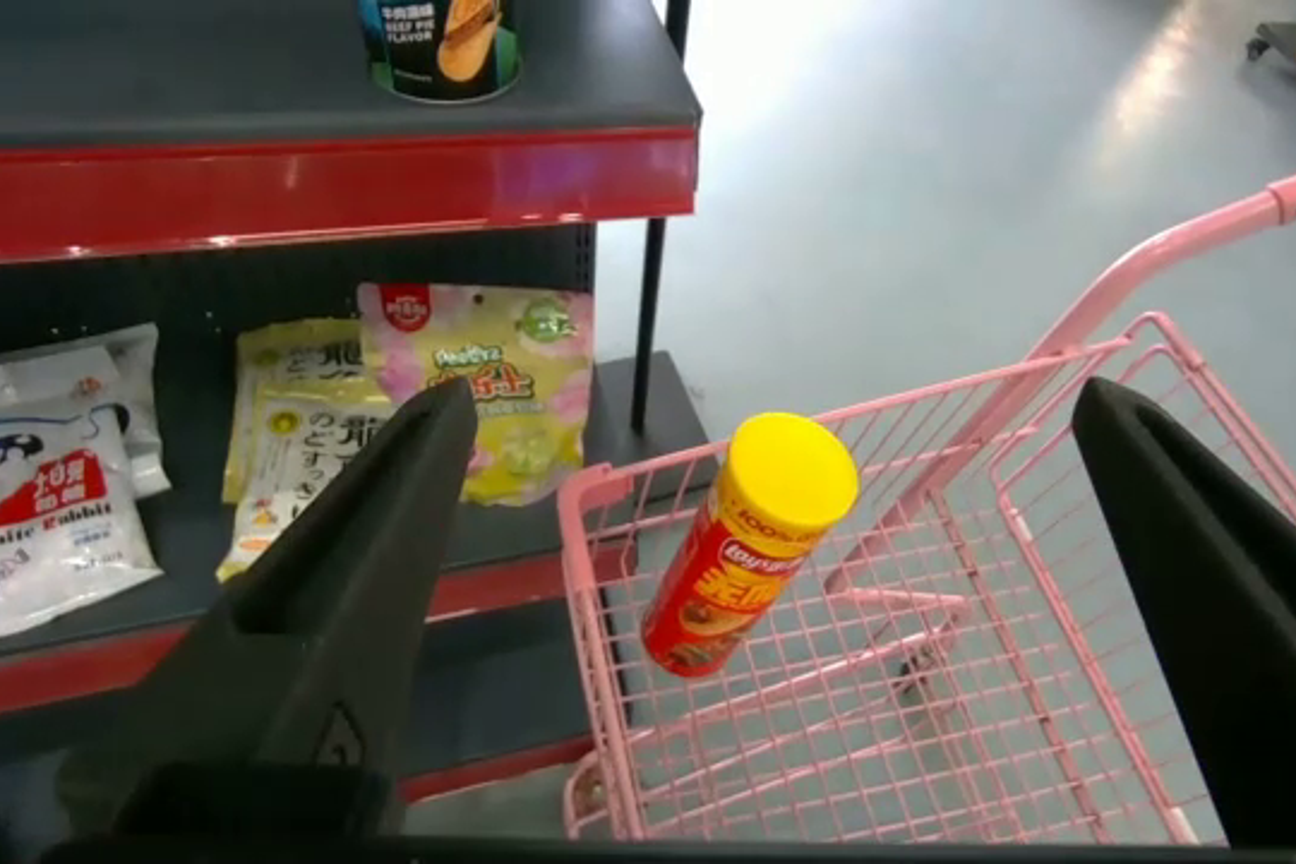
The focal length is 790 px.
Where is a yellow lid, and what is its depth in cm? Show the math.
Location: (790, 466)
Edges: (733, 441), (854, 502)
Apparent size = √((854 - 733)² + (502 - 441)²) = 136 px
Real size ≈ 6.6 cm
Depth = focal length · real size / apparent size = 790 · 6.6 / 136 = 38.3 cm
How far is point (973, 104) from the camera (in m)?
2.219
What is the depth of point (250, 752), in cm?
6.4
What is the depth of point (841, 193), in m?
1.879
